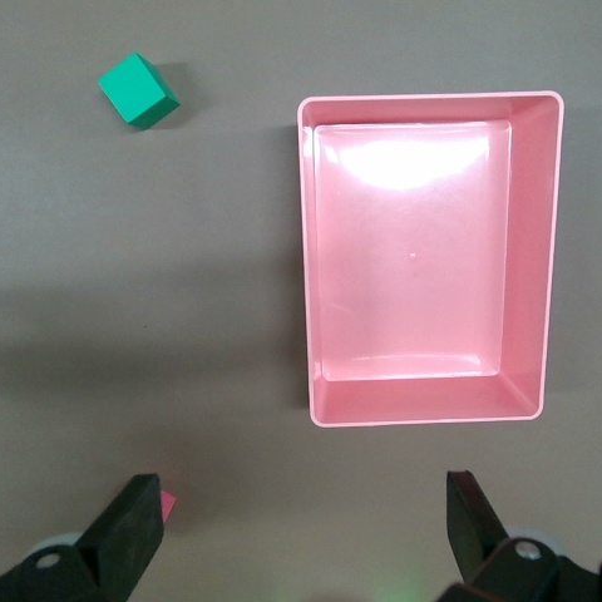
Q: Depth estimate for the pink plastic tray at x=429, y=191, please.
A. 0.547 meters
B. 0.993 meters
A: A
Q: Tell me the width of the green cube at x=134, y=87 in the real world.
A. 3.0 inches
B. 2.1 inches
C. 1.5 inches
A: B
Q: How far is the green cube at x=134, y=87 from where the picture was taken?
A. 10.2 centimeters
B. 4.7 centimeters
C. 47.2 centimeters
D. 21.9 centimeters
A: C
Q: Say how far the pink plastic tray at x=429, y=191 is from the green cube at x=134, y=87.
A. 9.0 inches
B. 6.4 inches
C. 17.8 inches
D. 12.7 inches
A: D
